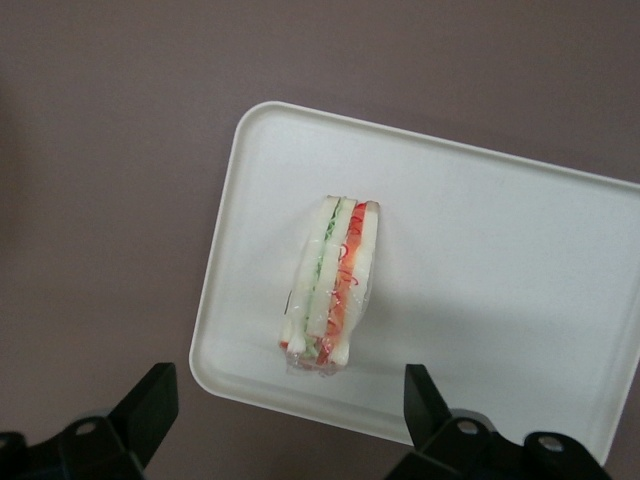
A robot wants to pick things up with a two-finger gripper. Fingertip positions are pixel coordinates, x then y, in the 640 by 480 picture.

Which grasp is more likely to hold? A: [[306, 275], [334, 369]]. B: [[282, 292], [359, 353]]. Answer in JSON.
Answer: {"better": "B", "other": "slips"}

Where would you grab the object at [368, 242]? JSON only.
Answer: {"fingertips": [[274, 302], [370, 324]]}

